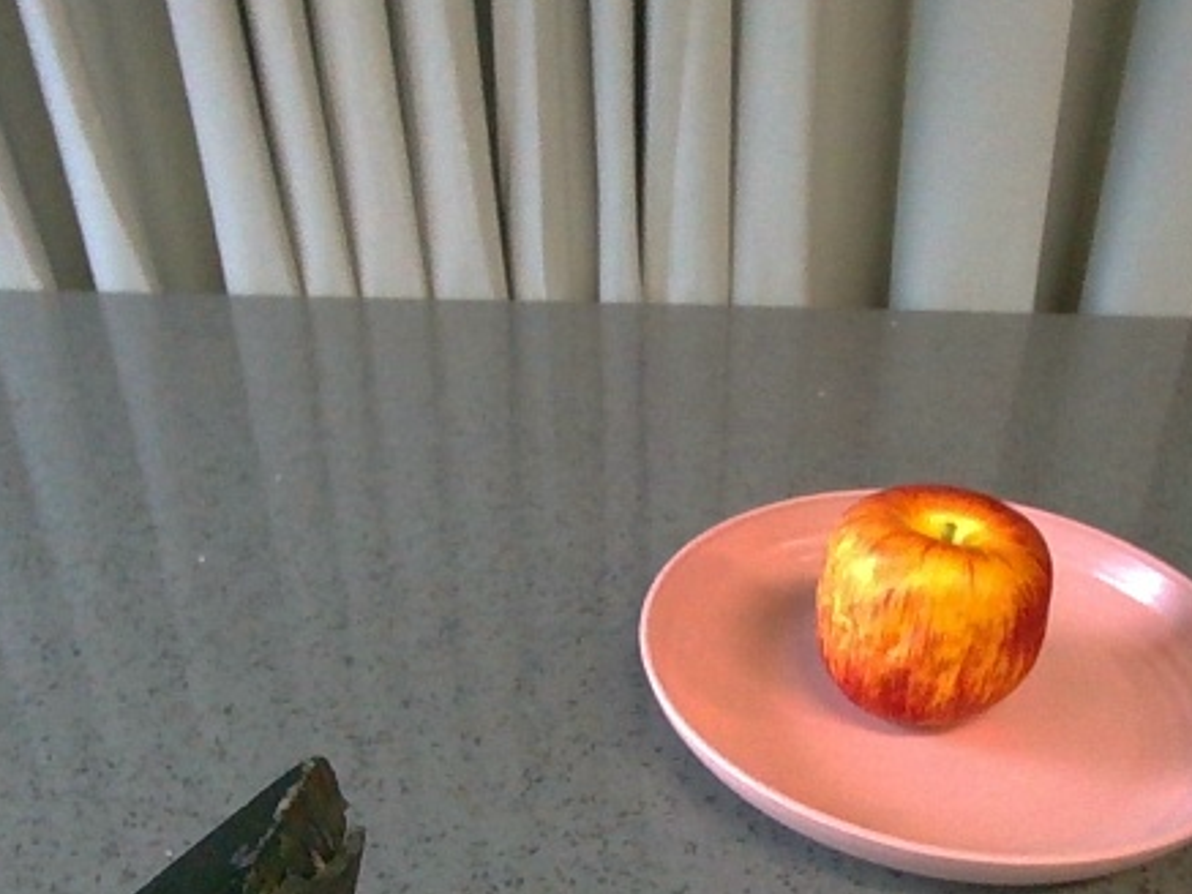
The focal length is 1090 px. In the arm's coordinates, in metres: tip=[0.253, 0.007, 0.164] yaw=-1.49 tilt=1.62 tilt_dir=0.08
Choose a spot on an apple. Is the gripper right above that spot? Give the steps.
Apple: at (936, 603)
Where the gripper would land: below the picture
Gap right in the picture ≈ 0.066 m
Gap up in the picture ≈ 0.181 m
Picture right, in the arm's axes = (cos(yaw), sin(yaw)) = (cos(-1.49), sin(-1.49)) = (0.081, -0.997)
Picture up, in the arm's axes = (-sin(yaw), cos(yaw)) = (0.997, 0.081)
Move = gap right · picture right + gap up · picture up = 0.066 · (0.081, -0.997) + 0.181 · (0.997, 0.081) = (0.186, -0.051) m
Target = tip + move = (0.253, 0.007) + (0.186, -0.051) = (0.439, -0.044) m
Distance to move = √(0.186² + (-0.051)²) = 0.193 m
Lined up (within 0.02 m)? 0.193 ≥ 0.02, so no
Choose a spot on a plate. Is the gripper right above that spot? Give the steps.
Plate: at (1122, 748)
Where the gripper would land: below the picture
Gap right in the picture ≈ 0.131 m
Gap up in the picture ≈ 0.184 m
Picture right, in the arm's axes = (cos(yaw), sin(yaw)) = (cos(-1.49), sin(-1.49)) = (0.081, -0.997)
Picture up, in the arm's axes = (-sin(yaw), cos(yaw)) = (0.997, 0.081)
Move = gap right · picture right + gap up · picture up = 0.131 · (0.081, -0.997) + 0.184 · (0.997, 0.081) = (0.194, -0.116) m
Target = tip + move = (0.253, 0.007) + (0.194, -0.116) = (0.447, -0.109) m
Distance to move = √(0.194² + (-0.116)²) = 0.226 m
Lined up (within 0.02 m)? 0.226 ≥ 0.02, so no
